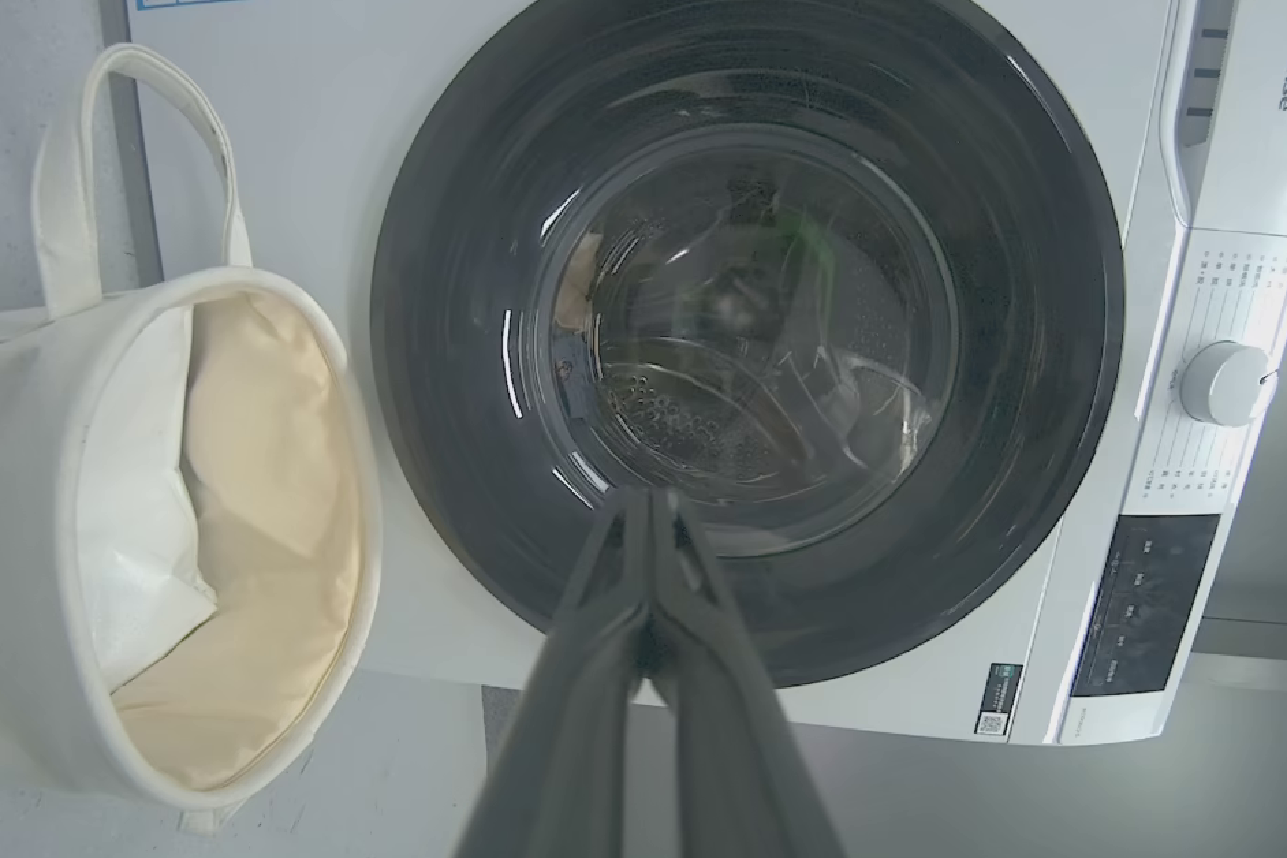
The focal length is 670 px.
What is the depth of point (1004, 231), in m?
0.385
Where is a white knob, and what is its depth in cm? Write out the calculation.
Position in the image: (1224, 384)
Edges: (1209, 422), (1232, 341)
Size in pixels = sqrt((1232 - 1209)^2 + (422 - 341)^2) = 84 px
True size: about 5.1 cm
Distance = focal length * true size / size in pixels = 670 * 5.1 / 84 = 40.7 cm
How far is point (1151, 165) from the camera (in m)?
0.380
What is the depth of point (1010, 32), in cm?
34.8
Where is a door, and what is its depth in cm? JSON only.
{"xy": [1025, 299], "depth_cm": 39.1}
